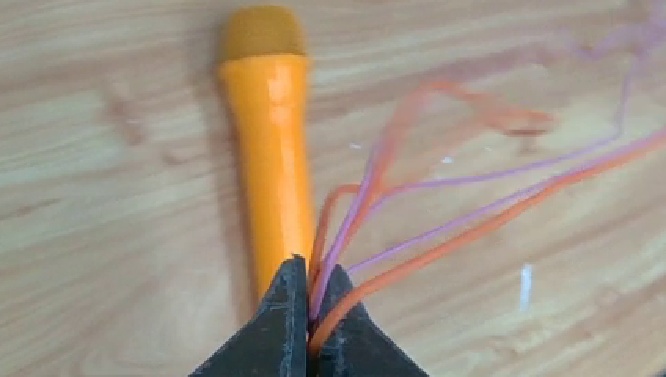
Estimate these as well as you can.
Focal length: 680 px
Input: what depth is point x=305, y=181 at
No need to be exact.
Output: 36 centimeters.
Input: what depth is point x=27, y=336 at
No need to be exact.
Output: 31 centimeters.
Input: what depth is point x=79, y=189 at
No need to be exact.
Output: 33 centimeters.
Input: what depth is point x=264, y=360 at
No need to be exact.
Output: 9 centimeters.
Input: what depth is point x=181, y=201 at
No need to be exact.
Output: 36 centimeters.
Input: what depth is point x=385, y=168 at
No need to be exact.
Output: 43 centimeters.
